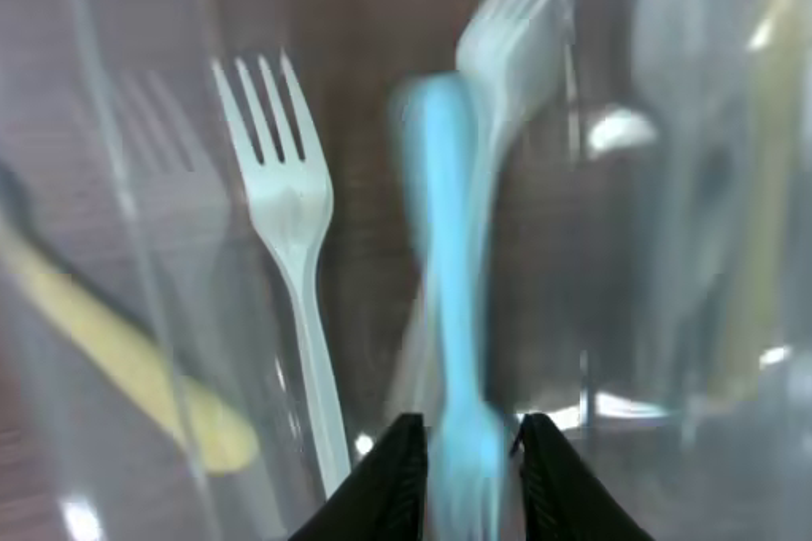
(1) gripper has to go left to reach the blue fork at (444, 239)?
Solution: yes
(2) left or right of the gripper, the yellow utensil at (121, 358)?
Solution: left
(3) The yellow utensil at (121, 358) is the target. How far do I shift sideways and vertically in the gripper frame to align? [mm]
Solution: 124 millimetres to the left, 39 millimetres down
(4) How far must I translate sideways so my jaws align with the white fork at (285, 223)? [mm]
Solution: 67 millimetres to the left
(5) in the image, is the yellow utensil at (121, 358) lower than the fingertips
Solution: no
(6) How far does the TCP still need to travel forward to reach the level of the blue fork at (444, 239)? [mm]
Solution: about 96 millimetres
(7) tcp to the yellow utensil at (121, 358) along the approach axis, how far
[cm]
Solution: about 7.3 centimetres
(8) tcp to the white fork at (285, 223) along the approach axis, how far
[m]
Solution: about 0.094 metres
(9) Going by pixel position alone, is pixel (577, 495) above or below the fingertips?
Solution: below
